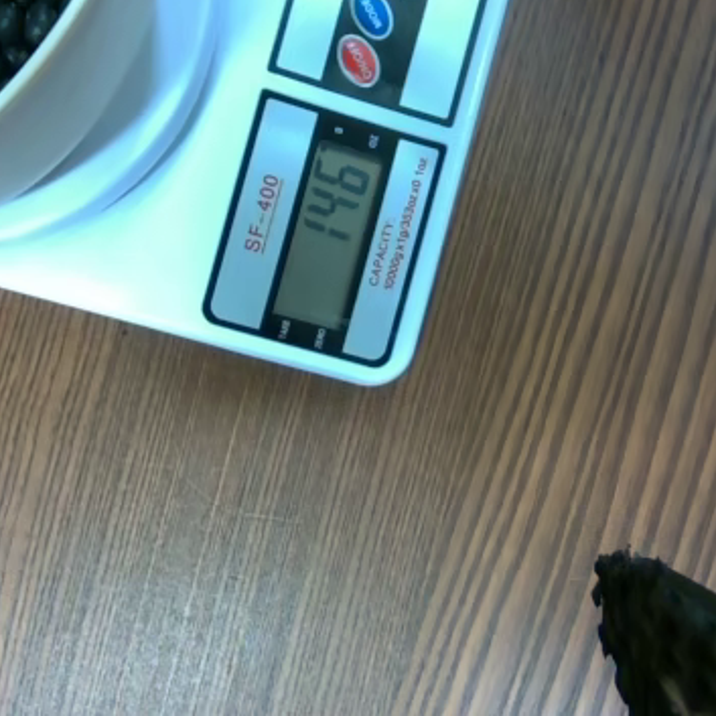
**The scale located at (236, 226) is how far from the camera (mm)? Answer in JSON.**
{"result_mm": 186}

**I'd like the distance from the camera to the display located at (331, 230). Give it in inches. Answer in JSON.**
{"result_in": 7.4}

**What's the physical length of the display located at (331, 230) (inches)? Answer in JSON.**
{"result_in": 2.0}

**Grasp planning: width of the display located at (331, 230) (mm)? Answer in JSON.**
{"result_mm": 20}

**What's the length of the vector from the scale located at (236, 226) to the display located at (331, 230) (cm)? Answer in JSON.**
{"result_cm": 2.7}

